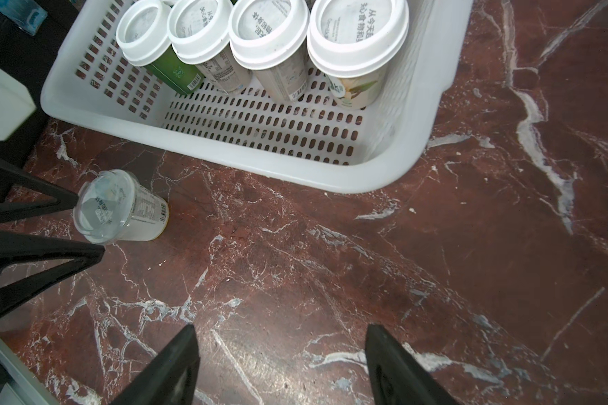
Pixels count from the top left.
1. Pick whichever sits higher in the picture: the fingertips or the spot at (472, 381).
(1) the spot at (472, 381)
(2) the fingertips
2
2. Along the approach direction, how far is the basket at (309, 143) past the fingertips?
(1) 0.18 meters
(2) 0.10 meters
1
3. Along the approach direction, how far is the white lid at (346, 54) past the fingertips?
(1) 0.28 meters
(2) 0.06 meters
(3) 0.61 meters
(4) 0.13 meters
4
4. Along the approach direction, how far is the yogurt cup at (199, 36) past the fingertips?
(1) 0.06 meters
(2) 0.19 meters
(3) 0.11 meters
2
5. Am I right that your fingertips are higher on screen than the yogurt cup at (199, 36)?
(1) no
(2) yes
1
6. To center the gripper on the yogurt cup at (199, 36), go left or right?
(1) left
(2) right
1
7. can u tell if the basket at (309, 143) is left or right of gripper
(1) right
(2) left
1
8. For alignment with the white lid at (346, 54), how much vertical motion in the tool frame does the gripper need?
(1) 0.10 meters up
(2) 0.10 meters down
1
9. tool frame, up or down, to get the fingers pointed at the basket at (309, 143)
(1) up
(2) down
1
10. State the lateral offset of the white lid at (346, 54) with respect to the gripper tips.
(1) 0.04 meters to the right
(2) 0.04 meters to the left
1
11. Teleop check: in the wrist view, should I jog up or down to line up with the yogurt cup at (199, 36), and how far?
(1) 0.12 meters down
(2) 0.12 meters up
2
